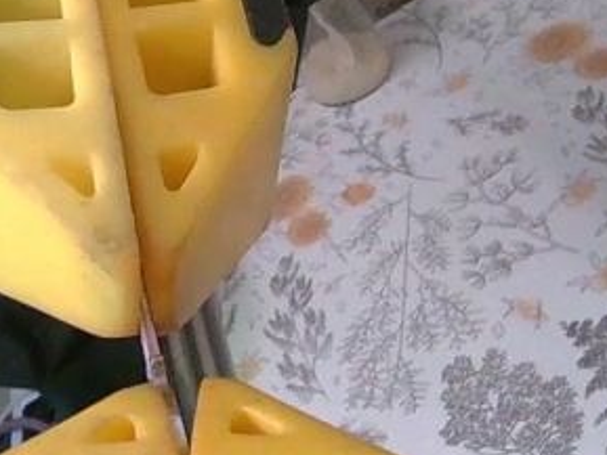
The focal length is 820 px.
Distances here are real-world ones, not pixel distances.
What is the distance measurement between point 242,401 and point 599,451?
311 mm

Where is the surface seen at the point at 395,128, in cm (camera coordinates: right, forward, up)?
(6.1, 56.3, 6.7)

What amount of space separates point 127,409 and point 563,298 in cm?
36.3

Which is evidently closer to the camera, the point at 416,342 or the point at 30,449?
the point at 30,449

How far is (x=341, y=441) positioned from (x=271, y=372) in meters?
0.391

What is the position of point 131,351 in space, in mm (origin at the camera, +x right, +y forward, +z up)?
(-97, 462, -69)

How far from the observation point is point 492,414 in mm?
395

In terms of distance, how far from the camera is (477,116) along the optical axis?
1.764 feet

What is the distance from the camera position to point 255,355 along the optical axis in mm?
481

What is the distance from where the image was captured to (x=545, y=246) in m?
0.446

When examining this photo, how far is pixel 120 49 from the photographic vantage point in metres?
0.101

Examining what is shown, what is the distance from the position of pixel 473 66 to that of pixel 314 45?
0.113m

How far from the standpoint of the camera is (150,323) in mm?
98

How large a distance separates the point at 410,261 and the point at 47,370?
0.206 m

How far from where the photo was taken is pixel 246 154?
0.102 m

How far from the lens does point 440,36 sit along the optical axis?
61.5 centimetres

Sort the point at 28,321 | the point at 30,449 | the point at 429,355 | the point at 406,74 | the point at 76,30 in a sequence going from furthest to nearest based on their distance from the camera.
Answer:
the point at 406,74 → the point at 429,355 → the point at 28,321 → the point at 76,30 → the point at 30,449

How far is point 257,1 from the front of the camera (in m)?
0.110

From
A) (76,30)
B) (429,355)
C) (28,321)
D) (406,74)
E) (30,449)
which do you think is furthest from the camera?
(406,74)

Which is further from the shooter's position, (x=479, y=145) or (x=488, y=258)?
(x=479, y=145)

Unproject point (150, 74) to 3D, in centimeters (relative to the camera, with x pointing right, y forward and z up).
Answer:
(-2.0, 10.6, 2.0)

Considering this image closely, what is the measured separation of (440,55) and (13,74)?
52.7 cm

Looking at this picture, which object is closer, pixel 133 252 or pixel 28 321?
pixel 133 252
